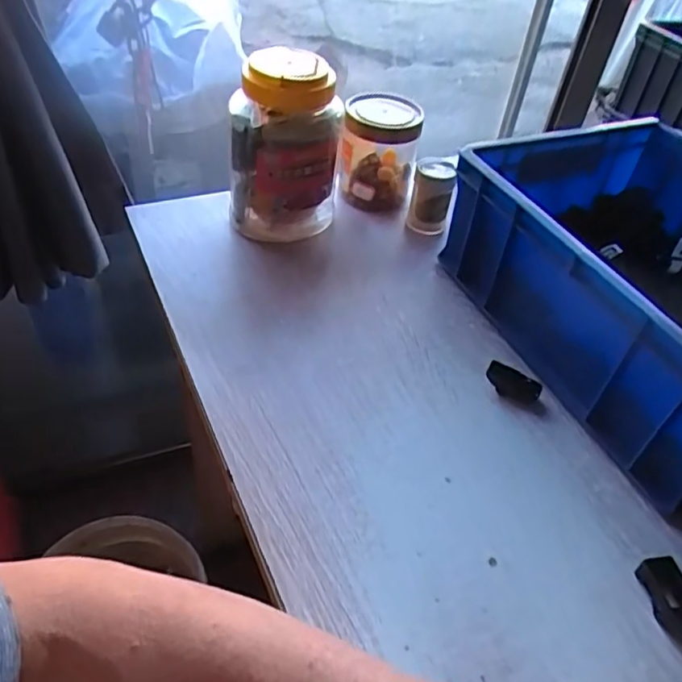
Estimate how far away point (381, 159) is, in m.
0.62
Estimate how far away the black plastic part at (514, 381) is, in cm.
49.0
